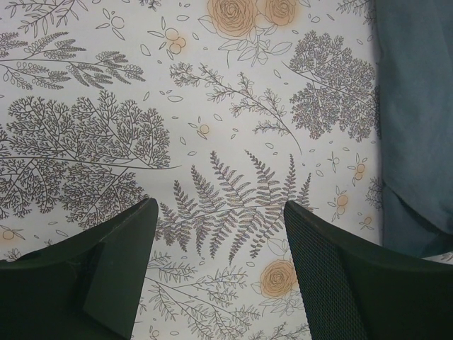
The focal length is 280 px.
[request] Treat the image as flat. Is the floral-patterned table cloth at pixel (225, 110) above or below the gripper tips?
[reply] Above
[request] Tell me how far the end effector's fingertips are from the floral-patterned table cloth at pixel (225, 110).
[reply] Approximately 9.8 cm
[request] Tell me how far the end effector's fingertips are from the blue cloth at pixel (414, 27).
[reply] Approximately 23.3 cm
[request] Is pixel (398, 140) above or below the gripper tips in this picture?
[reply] Above
